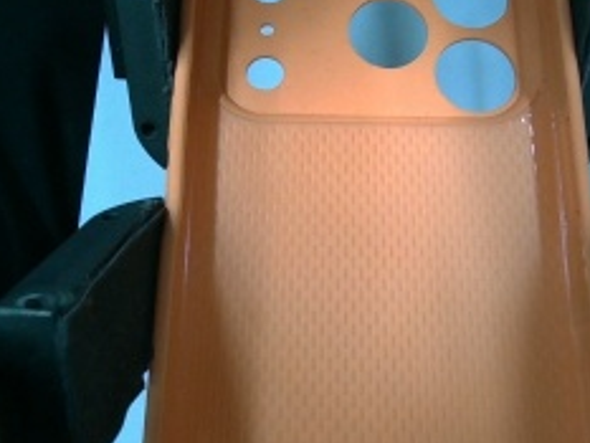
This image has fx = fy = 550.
For the log: distance between point <155, 246> and the orange phone case @ <373, 267>? Tell me briefly.
Answer: Straight-line distance, point <155, 246> to the orange phone case @ <373, 267>: 3.5 centimeters.
Estimate depth: point <403, 39>. Tell me briefly.
Answer: Point <403, 39> appears at a camera distance of 19.6 centimeters.
How far is point <155, 246> from me, looking through this camera? Tell me briefly.
Answer: Seen from the camera, point <155, 246> lies at a depth of 8.3 centimeters.
Which has the larger depth value, point <338, 378> or point <54, 29>? Tell me briefly.
Answer: Of point <338, 378> and point <54, 29>, the one farther from the camera is point <54, 29>.
What is the Euclidean distance between point <338, 378> and point <54, 29>? Tell me briefly.
Answer: Point <54, 29> lies at a distance from point <338, 378> of about 26.6 centimeters.
